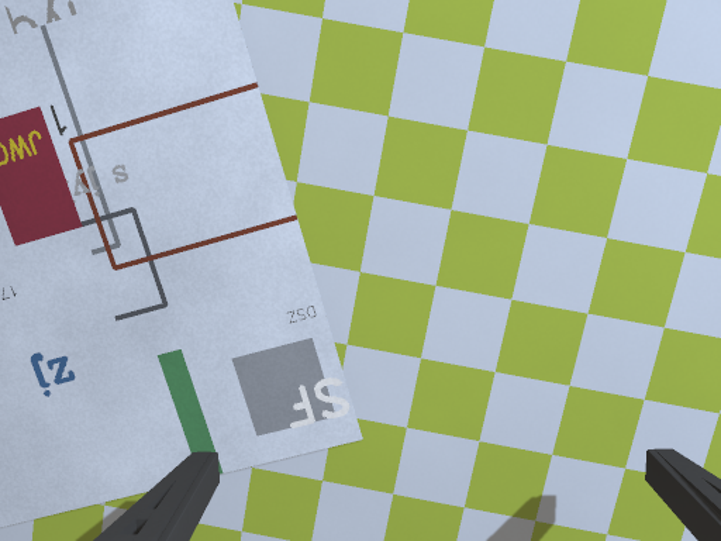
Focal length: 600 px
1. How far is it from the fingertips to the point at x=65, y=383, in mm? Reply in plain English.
Something like 93mm.
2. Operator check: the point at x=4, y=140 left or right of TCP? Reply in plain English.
Should be left.
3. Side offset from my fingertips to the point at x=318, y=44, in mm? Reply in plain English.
About 25mm to the left.
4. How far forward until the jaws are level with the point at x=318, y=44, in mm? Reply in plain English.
17mm along the approach axis.
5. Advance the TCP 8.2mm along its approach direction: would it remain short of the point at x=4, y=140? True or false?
true
